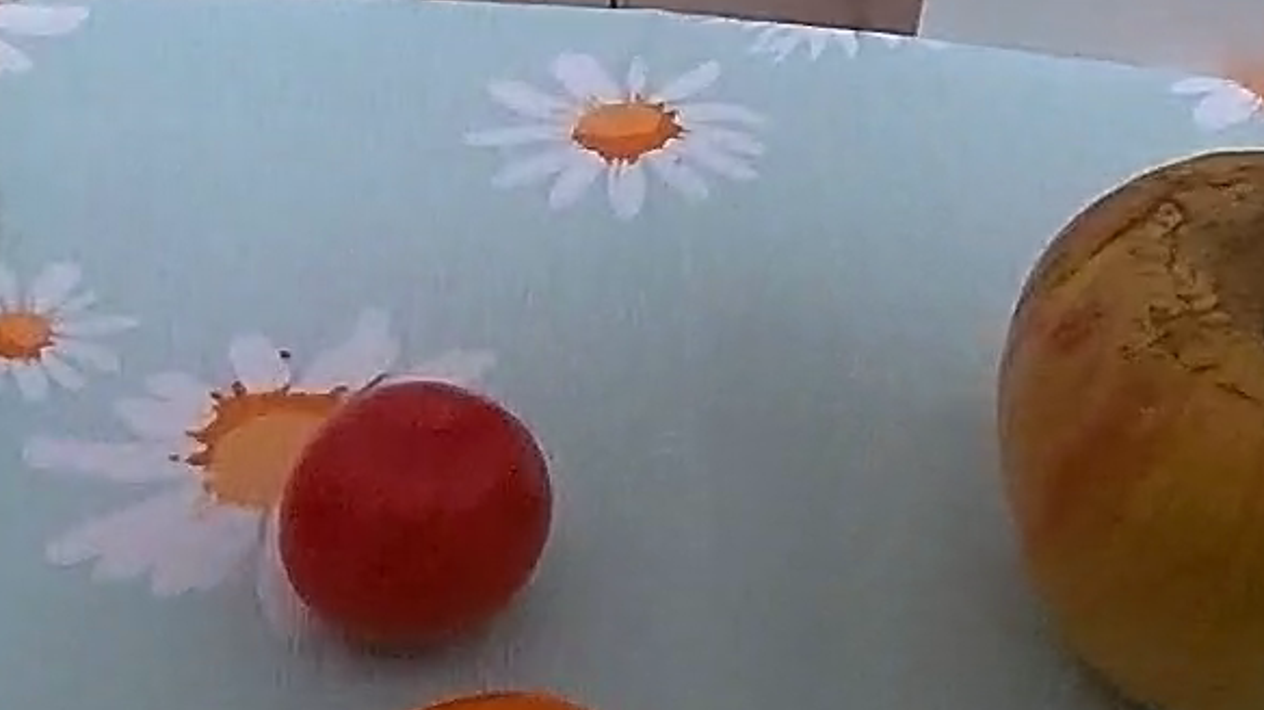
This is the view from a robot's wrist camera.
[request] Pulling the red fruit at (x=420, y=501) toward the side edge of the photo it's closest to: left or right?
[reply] left
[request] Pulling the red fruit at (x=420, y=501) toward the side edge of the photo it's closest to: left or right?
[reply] left
